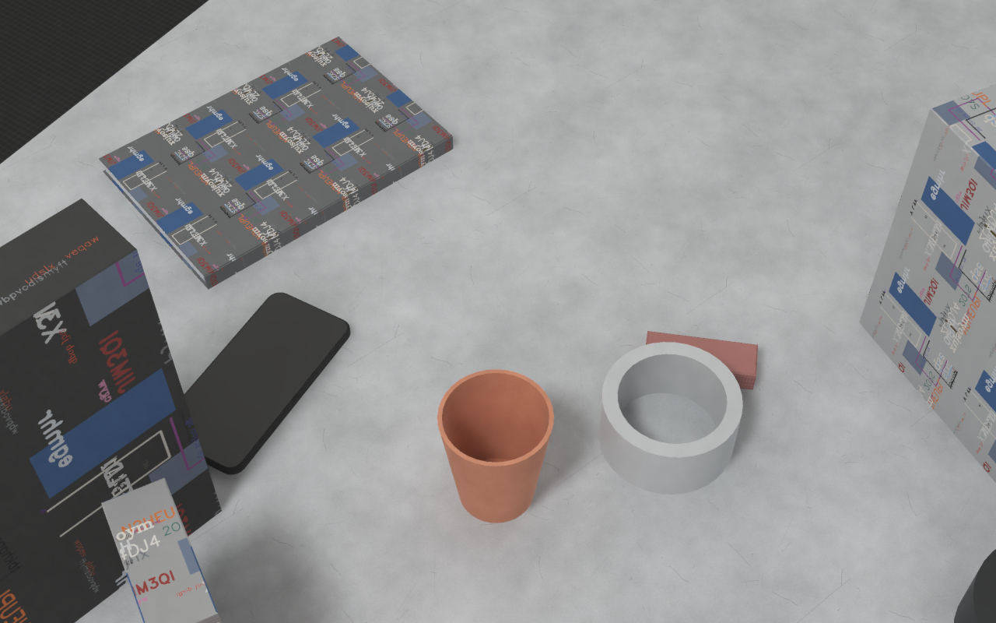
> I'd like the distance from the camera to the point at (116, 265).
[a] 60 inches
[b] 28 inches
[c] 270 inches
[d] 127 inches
b
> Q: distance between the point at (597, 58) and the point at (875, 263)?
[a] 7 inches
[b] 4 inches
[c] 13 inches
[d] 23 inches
c
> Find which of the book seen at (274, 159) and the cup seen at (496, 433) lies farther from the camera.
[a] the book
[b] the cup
a
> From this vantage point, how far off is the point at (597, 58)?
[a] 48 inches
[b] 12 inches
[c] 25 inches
a
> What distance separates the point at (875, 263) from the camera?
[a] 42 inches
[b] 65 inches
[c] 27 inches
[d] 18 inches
a
